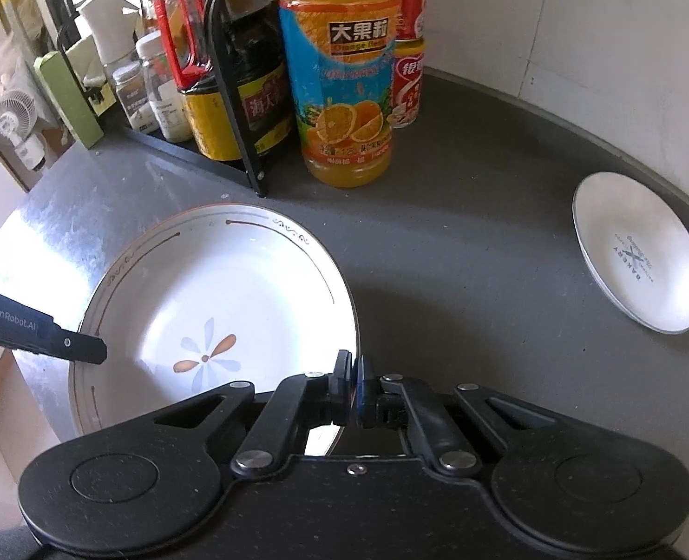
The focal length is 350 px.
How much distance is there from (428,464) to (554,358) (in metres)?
0.205

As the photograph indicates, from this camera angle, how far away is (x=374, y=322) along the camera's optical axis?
9.21 inches

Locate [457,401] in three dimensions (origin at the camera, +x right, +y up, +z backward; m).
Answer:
(0.030, -0.032, -0.084)

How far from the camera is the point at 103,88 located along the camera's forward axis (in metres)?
0.365

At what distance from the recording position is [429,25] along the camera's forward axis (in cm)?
26.7

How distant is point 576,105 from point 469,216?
0.547 ft

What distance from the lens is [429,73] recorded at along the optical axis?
311mm

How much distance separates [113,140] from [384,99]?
1.275 feet

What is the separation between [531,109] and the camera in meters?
0.286

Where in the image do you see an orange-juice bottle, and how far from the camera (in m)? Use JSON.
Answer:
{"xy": [347, 85], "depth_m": 0.200}

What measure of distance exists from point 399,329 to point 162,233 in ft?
0.548

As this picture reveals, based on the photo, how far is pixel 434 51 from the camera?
28.9 centimetres

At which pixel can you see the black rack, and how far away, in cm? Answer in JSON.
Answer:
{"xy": [236, 108], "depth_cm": 21.6}

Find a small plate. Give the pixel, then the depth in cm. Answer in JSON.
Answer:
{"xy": [635, 258], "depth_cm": 23.3}

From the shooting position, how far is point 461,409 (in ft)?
0.265

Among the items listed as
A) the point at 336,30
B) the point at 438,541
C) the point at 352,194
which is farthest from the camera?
the point at 352,194

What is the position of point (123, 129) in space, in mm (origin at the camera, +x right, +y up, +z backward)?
(-297, 201, -364)

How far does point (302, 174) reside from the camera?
29.9 centimetres

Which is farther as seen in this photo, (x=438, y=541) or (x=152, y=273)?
(x=152, y=273)
